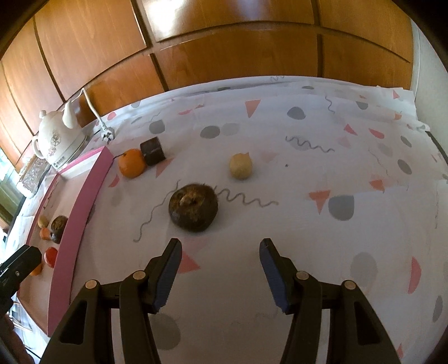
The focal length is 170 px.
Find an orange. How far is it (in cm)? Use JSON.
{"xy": [132, 163], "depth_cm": 20.0}
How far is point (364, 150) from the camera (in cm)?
17.0
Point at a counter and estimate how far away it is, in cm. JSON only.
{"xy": [307, 237], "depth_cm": 12.7}
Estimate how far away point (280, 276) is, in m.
0.076
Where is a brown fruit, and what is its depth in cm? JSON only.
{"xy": [193, 207], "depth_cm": 14.1}
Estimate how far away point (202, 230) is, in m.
0.145
